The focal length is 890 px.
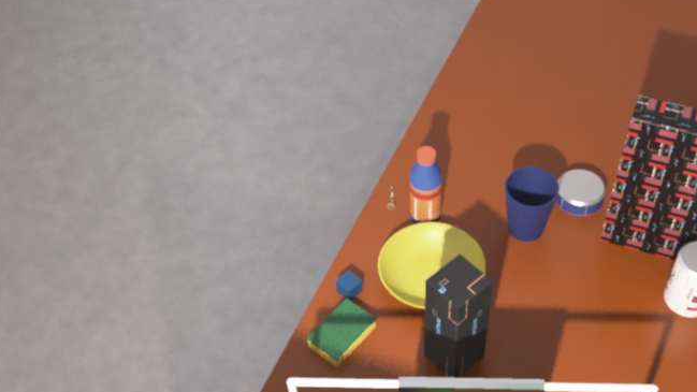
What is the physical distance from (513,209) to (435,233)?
14.1 cm

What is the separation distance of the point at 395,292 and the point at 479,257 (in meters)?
0.152

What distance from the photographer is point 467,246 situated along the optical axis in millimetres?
1473

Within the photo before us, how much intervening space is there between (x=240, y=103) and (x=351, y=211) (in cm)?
59.3

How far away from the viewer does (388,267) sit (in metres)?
1.459

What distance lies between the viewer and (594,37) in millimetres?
1841

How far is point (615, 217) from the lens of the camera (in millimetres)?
1439

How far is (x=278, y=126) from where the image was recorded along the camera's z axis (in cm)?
283.5

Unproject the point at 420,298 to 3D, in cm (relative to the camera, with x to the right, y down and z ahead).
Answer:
(11.6, 16.5, 143.5)

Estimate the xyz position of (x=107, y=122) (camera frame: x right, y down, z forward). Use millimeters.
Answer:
(-765, -232, 2887)

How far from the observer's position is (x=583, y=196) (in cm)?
151.6

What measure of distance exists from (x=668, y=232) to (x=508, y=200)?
263 mm

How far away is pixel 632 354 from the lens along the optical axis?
1.348m

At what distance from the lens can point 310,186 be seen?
8.730 feet

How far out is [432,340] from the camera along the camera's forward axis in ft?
4.309

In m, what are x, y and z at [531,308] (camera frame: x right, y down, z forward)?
(0.293, 0.181, 1.414)
